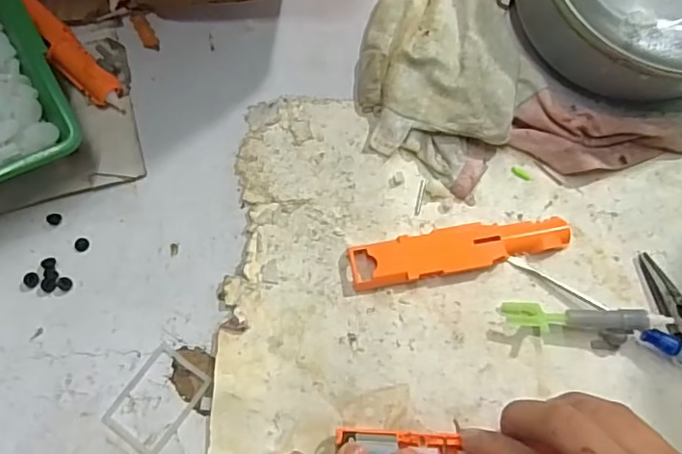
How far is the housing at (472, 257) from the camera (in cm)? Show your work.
Edges: (349, 269), (570, 228)
Physical size ≈ 11.9 cm
Size in the image = √((570 - 349)² + (269 - 228)²) = 225 px
Focal length ≈ 560 px
Distance = focal length · physical size / size in the image = 560 · 11.9 / 225 = 29.6 cm
